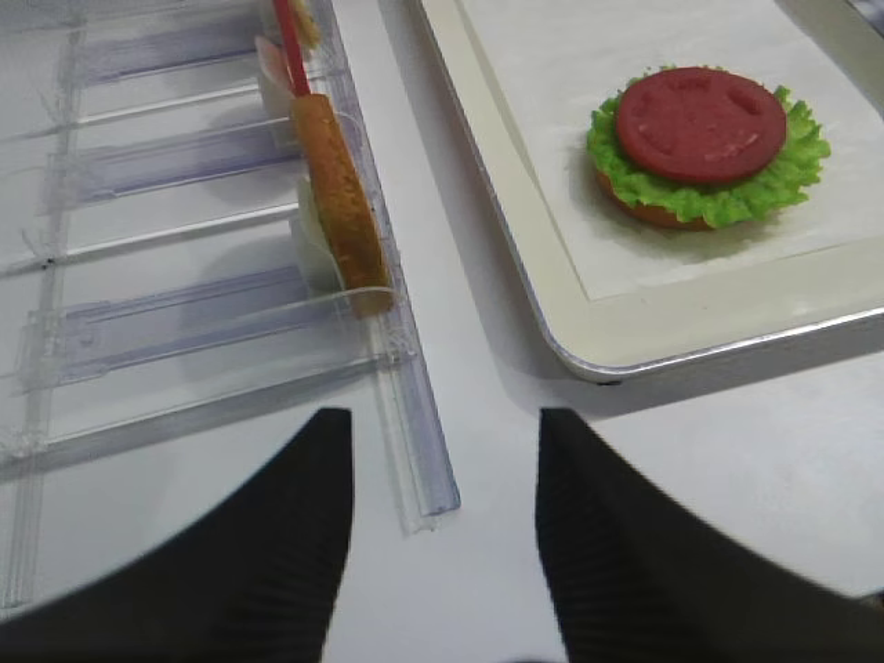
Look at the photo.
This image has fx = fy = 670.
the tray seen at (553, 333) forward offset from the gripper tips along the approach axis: 18 centimetres
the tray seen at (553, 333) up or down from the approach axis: down
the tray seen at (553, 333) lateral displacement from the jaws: right: 5 centimetres
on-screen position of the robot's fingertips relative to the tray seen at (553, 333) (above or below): below
